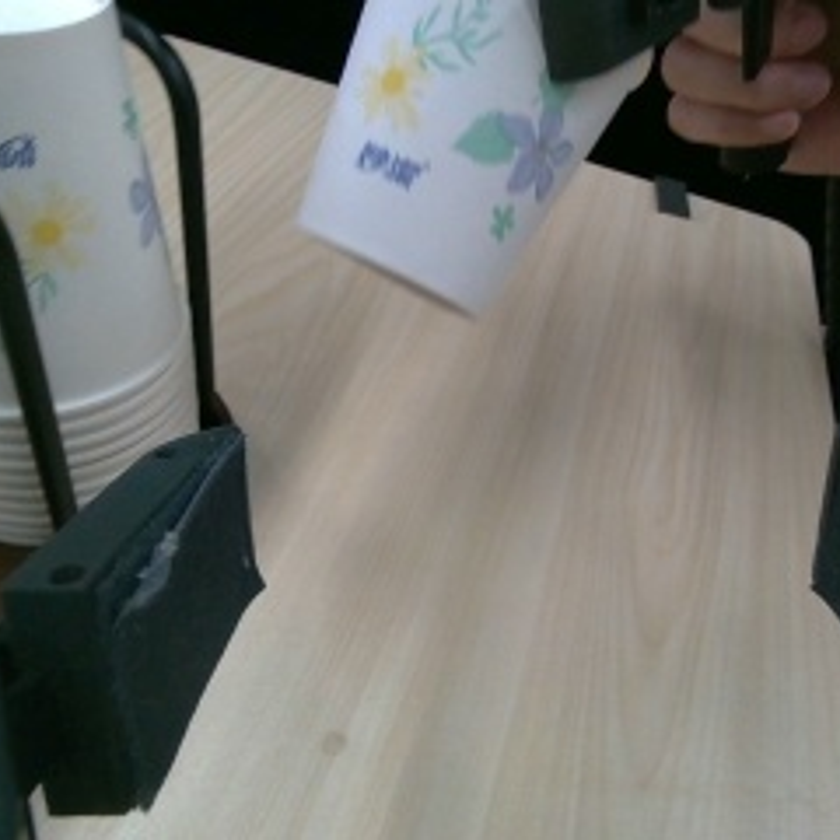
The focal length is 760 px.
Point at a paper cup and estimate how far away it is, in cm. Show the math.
Location: (460, 138)
Opposite edges: (343, 76), (562, 186)
Apparent size = sqrt((562 - 343)**2 + (186 - 76)**2) = 245 px
Physical size ~ 5.8 cm
Depth = focal length * physical size / apparent size = 760 * 5.8 / 245 = 18.0 cm
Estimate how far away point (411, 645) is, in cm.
22.0
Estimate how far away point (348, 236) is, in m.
0.181
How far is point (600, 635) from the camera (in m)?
0.236
